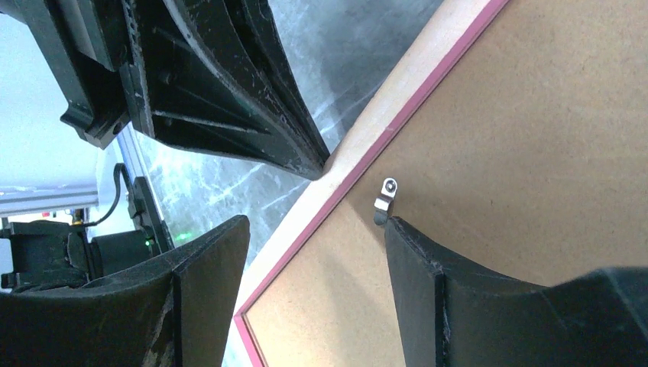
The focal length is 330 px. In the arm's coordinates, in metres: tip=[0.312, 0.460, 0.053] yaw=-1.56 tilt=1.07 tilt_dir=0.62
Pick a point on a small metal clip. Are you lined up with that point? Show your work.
Small metal clip: pixel (383, 204)
Where the gripper would land, going straight down: (359, 216)
Error right in the image ≈ 0.018 m
Error up in the image ≈ 0.009 m
Image right, in the arm's axes = (cos(yaw), sin(yaw)) = (cos(-1.56), sin(-1.56)) = (0.011, -1.000)
Image up, in the arm's axes = (-sin(yaw), cos(yaw)) = (1.000, 0.011)
Move = error right × image right + error up × image up = 0.018 × (0.011, -1.000) + 0.009 × (1.000, 0.011) = (0.009, -0.018) m
Goal = tip + move = (0.312, 0.460) + (0.009, -0.018) = (0.321, 0.442) m
Distance to move = √(0.009² + (-0.018)²) = 0.02012 m
Lined up (within 0.02 m)? 0.02012 ≥ 0.02, so no
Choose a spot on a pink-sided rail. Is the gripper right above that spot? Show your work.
Pink-sided rail: pixel (381, 141)
Where the gripper would land, going straight down: (359, 216)
Error right in the image ≈ 0.018 m
Error up in the image ≈ 0.037 m
Image right, in the arm's axes = (cos(yaw), sin(yaw)) = (cos(-1.56), sin(-1.56)) = (0.011, -1.000)
Image up, in the arm's axes = (-sin(yaw), cos(yaw)) = (1.000, 0.011)
Move = error right × image right + error up × image up = 0.018 × (0.011, -1.000) + 0.037 × (1.000, 0.011) = (0.037, -0.018) m
Goal = tip + move = (0.312, 0.460) + (0.037, -0.018) = (0.349, 0.442) m
Distance to move = √(0.037² + (-0.018)²) = 0.041 m
Lined up (within 0.02 m)? 0.041 ≥ 0.02, so no
